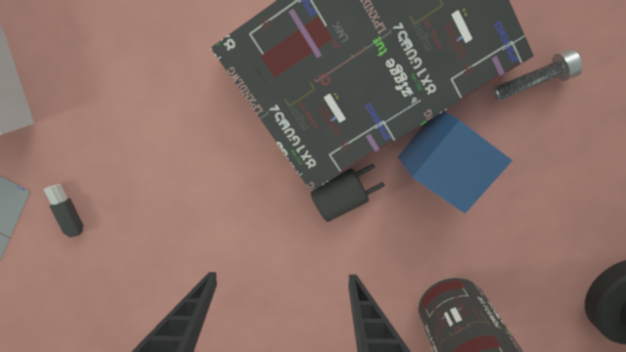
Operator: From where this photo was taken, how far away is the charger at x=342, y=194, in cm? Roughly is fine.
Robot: about 34 centimetres
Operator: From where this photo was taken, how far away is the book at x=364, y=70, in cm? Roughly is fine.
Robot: about 30 centimetres
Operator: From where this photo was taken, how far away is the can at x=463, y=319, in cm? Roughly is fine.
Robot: about 34 centimetres
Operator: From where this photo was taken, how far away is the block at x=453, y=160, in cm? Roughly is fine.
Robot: about 30 centimetres
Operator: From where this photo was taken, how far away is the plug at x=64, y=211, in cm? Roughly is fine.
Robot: about 36 centimetres
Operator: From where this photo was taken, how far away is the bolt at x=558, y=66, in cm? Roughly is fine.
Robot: about 32 centimetres
